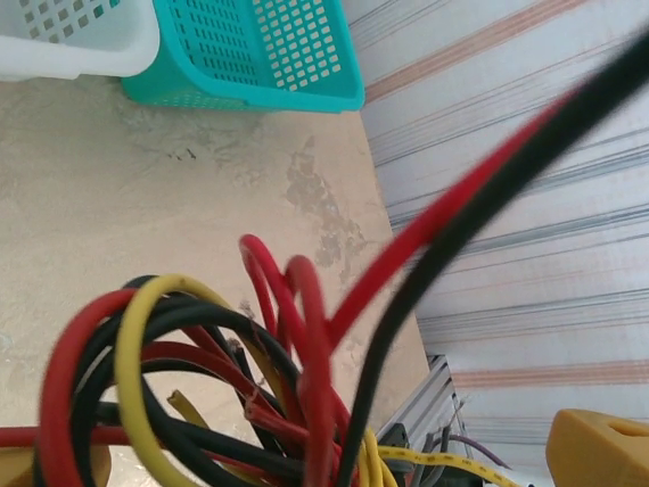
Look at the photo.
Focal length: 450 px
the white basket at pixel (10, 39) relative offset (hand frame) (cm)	left by 14, then up by 8, then forward by 16
